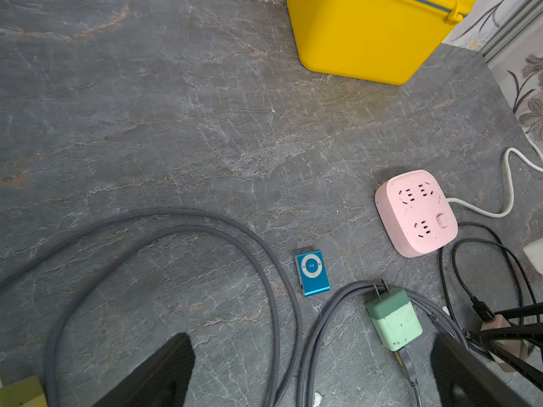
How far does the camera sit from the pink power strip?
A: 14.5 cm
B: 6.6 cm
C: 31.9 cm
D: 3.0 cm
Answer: C: 31.9 cm
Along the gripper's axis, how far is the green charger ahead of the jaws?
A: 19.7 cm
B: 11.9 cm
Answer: B: 11.9 cm
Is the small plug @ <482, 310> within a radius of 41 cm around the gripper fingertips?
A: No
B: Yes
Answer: B: Yes
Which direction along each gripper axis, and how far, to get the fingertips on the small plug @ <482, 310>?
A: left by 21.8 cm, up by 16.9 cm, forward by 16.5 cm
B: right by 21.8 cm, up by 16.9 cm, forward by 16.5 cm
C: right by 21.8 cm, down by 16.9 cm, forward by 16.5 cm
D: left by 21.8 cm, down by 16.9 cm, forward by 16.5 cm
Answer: C: right by 21.8 cm, down by 16.9 cm, forward by 16.5 cm
